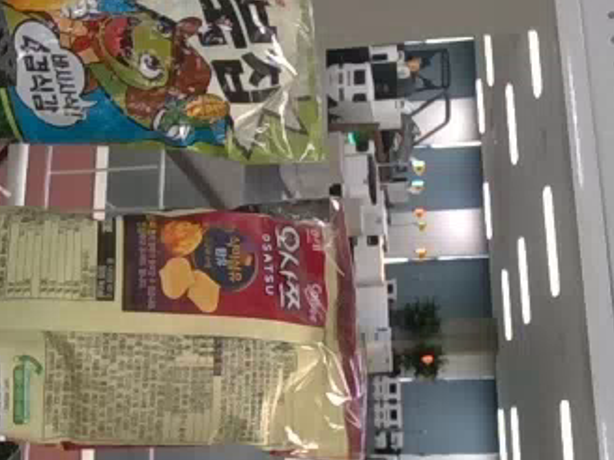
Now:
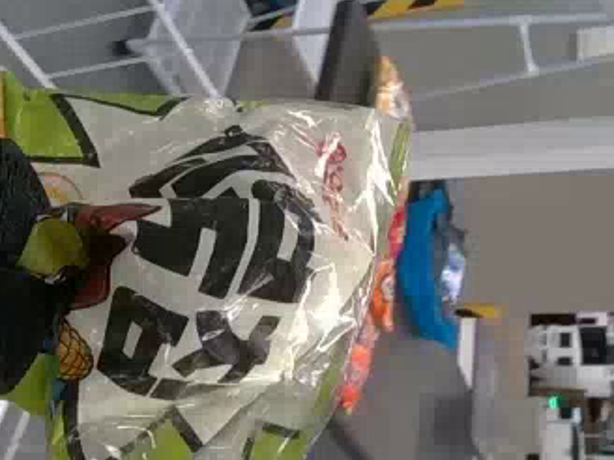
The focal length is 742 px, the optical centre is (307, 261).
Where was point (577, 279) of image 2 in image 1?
[372, 16]
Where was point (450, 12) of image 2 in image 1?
out of view
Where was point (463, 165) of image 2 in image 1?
out of view
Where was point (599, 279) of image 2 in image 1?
[391, 15]
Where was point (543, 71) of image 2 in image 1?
out of view
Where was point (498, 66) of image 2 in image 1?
out of view
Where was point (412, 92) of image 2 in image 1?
out of view
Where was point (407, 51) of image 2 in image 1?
out of view
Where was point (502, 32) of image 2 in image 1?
out of view
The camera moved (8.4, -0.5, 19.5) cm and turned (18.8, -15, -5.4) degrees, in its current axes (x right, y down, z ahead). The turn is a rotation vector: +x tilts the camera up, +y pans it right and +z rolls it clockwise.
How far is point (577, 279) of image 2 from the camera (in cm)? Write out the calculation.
Same point in image 1: (372, 16)
Lens distortion: small
Corrected for the turn = (372, 16) rotated by (-18.8, 15, 5.4) degrees = (582, 278)
Shift in x = 582 - 577 = 5 px, too small to triangulate
Estimated depth ≈ 210.9 cm
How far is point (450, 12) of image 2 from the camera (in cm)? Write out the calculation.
Same point in image 1: out of view, so can't triangulate
Estimated depth ≈ 208.8 cm
